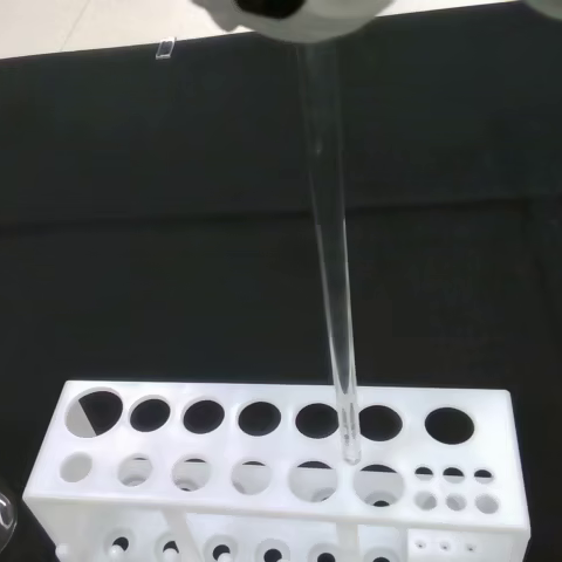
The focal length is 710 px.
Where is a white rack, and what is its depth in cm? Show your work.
Position in the image: (111, 497)
Edges: (32, 471), (521, 471)
Apparent size = 521 − 32 = 489 px
Real size ≈ 22.9 cm
Distance from the camera = focal length × real size ÷ apparent size = 710 × 22.9 ÷ 489 = 33.2 cm
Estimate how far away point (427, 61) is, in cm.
73.1
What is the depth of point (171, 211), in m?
0.632
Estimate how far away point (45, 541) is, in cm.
42.9
